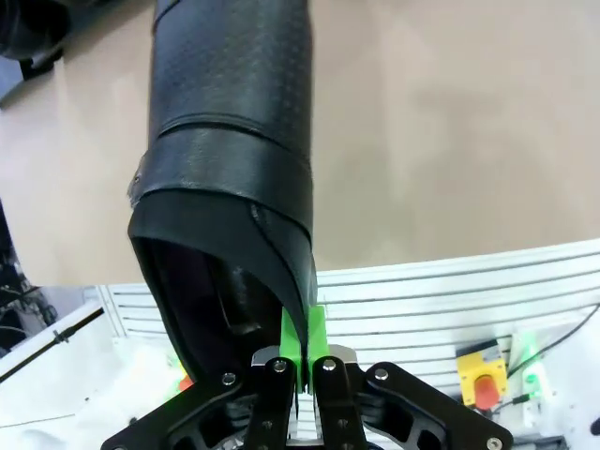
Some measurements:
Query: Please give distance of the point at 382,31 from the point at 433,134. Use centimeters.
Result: approx. 10.6 cm
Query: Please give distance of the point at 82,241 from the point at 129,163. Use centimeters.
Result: approx. 17.4 cm
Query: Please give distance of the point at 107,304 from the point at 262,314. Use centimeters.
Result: approx. 69.3 cm
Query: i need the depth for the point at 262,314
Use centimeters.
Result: approx. 15.4 cm
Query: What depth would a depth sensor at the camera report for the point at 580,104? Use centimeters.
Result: approx. 22.8 cm
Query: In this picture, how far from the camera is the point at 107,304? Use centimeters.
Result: approx. 68.7 cm
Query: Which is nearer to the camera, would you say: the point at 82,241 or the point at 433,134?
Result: the point at 433,134
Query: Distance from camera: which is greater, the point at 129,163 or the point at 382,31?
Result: the point at 129,163
